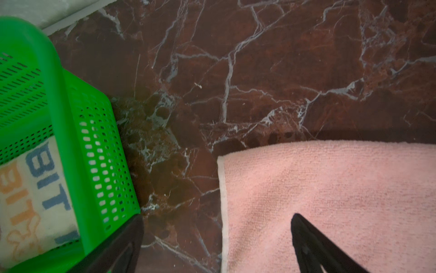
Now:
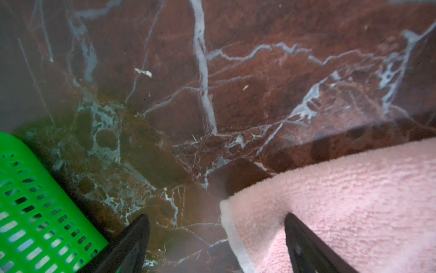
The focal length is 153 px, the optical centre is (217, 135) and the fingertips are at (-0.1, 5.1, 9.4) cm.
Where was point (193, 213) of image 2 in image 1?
[198, 168]
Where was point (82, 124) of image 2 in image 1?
[152, 101]
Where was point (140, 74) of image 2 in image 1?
[196, 86]
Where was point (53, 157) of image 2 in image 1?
[121, 115]
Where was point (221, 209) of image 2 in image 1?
[217, 162]
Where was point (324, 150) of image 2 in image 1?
[274, 141]
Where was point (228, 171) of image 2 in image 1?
[226, 144]
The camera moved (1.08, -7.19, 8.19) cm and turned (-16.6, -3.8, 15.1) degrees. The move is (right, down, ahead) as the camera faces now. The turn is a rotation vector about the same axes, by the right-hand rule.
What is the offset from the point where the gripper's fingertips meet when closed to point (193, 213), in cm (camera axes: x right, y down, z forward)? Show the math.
Same point in image 1: (198, 168)
Lens distortion: small
Corrected for the turn = (198, 168) rotated by (16.6, 3.8, -15.1) degrees = (212, 126)
Parallax in y = 126 - 213 = -87 px
Pixels from centre = 126 - 135 = -9 px
Depth = (focal length * move down - pixels from centre * move ahead) / parallax = (153 * (-7.19) - (-9) * 8.19) / (-87) = (-1100.07 - (-73.71)) / (-87) = -1026.36 / (-87) = 11.8 cm
Right of the camera ~ -1.8 cm
Down from the camera ~ 5.6 cm
Offset = (right, down, depth) - fingertips = (-1.8, 5.6, 11.8) - (-0.1, 5.1, 9.4) = (-1.7, 0.5, 2.4) cm
Would closing now pinch that exact spot? no
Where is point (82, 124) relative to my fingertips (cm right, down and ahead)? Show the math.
Same point in image 1: (152, 101)
Lens distortion: small
Corrected for the turn = (152, 101) rotated by (16.6, 3.8, -15.1) degrees = (145, 71)
Parallax in x = 145 - 82 = 63 px
Pixels from centre = 145 - 217 = -72 px
Depth = (focal length * move right - pixels from centre * move ahead) / parallax = (153 * 1.08 - (-72) * 8.19) / 63 = (165.24 - (-589.68)) / 63 = 754.92 / 63 = 12.0 cm
Right of the camera = (x - centre x) * depth / focal length = (82 - 217) * 12.0 / 153 = -10.6 cm
Down from the camera = (y - centre y) * depth / focal length = (124 - 135) * 12.0 / 153 = -0.9 cm
Offset = (right, down, depth) - fingertips = (-10.6, -0.9, 12.0) - (-0.1, 5.1, 9.4) = (-10.5, -6.0, 2.6) cm
Would closing now pinch that exact spot? no
